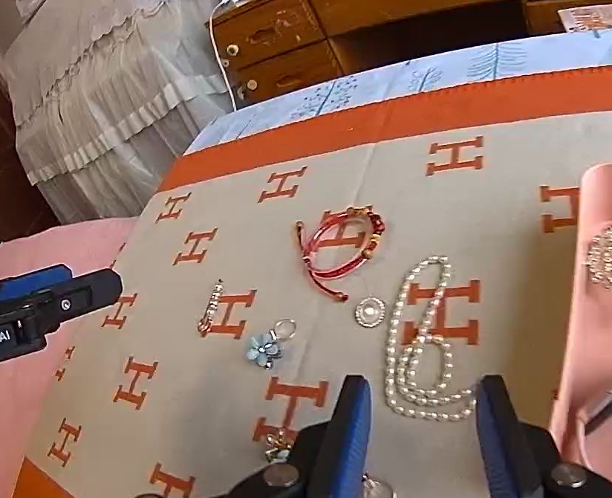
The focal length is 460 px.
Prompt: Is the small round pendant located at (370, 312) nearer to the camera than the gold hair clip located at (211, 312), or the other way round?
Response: The small round pendant, it seems.

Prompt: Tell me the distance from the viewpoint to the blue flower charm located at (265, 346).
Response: 29.5 centimetres or so.

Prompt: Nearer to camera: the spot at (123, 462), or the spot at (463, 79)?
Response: It looks like the spot at (123, 462) is nearer.

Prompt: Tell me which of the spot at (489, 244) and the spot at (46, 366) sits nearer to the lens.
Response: The spot at (489, 244) is nearer the lens.

